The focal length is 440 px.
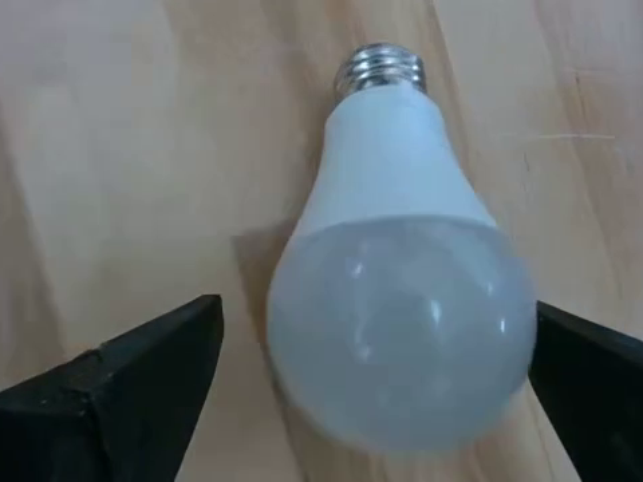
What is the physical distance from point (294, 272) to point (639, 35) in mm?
187

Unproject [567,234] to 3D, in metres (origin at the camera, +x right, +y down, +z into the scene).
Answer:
(0.090, -0.002, 0.156)

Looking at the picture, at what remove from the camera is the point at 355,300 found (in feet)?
0.26

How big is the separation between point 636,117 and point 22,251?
21.8 centimetres

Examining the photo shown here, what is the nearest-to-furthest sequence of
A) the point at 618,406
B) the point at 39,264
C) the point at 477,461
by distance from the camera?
the point at 618,406, the point at 39,264, the point at 477,461

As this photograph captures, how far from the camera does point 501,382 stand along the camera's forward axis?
0.274 feet

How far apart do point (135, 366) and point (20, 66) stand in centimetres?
9.1

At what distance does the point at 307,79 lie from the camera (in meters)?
0.13

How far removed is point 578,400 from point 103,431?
0.272 feet

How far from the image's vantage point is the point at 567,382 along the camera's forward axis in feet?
0.28

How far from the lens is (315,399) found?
8.7cm

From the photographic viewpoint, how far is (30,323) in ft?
0.35

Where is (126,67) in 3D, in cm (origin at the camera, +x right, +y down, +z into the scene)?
(-5.3, -4.7, 12.0)

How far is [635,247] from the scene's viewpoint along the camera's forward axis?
0.17 meters

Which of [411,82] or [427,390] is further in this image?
[411,82]

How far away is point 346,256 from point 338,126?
0.132 feet

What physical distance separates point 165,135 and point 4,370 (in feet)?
0.23

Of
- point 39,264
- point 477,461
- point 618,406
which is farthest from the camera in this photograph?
point 477,461

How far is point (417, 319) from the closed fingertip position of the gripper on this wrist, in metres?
0.03

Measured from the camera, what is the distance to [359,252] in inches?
3.27

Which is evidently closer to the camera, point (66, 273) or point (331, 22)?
point (66, 273)

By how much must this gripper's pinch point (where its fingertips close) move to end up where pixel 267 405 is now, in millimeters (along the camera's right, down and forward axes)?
(-29, 26, 13)

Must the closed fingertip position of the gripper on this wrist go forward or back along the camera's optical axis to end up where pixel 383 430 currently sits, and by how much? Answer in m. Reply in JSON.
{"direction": "back", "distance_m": 0.025}

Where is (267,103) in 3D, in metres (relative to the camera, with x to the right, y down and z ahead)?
(-0.016, -0.041, 0.130)

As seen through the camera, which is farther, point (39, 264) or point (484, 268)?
point (39, 264)

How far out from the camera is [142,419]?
2.81 inches

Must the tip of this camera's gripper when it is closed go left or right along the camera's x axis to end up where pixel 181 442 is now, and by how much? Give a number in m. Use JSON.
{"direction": "left", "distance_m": 0.041}
